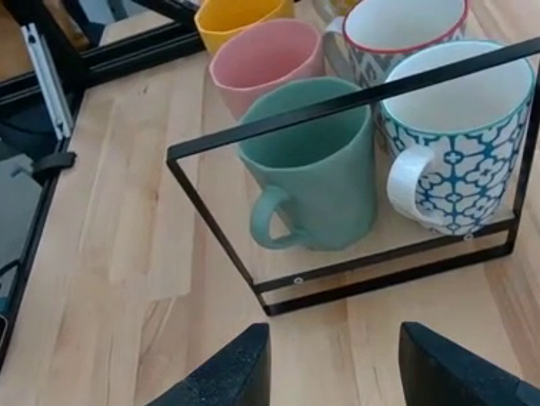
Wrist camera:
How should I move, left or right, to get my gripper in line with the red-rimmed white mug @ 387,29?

Right.

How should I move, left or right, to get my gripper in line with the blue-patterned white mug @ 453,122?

Right.

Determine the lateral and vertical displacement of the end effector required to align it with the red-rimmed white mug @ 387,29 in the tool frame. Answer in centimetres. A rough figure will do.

6 cm to the right / 10 cm up.

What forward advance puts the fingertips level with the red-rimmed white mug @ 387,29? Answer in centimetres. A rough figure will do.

30 cm.

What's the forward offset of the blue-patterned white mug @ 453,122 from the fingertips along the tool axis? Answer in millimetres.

163 mm.

